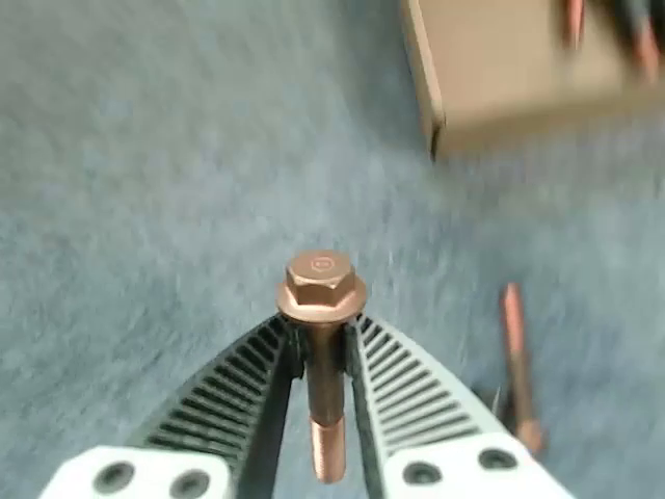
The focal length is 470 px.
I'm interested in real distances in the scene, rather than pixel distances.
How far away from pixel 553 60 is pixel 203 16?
0.215 meters

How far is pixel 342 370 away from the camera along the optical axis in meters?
0.120

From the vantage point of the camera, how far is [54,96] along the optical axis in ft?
1.019

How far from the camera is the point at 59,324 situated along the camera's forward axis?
276mm

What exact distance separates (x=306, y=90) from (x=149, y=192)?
4.46 inches

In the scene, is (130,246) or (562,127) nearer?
(562,127)

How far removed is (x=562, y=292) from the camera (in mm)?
238

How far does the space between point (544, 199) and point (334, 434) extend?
0.179m

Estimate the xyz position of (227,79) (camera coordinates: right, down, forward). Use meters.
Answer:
(-0.066, -0.105, 0.292)

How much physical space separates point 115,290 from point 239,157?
0.106 meters

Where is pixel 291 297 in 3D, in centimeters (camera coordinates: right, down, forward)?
(-1.0, 1.2, 11.3)

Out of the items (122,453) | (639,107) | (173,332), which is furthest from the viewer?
(173,332)

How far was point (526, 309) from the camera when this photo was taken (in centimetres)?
23.9

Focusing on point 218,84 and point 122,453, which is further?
point 218,84

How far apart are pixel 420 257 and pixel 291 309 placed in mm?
152

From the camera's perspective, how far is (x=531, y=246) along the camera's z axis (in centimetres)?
24.4

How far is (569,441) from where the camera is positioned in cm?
22.3

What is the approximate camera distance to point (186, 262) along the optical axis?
27.2 cm

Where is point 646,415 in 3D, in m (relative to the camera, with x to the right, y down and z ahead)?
(0.148, 0.079, 0.221)

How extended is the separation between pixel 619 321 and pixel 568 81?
0.425 ft

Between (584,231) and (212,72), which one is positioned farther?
(212,72)

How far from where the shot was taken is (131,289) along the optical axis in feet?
0.898

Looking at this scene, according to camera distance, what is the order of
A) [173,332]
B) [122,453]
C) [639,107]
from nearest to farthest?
[122,453], [639,107], [173,332]
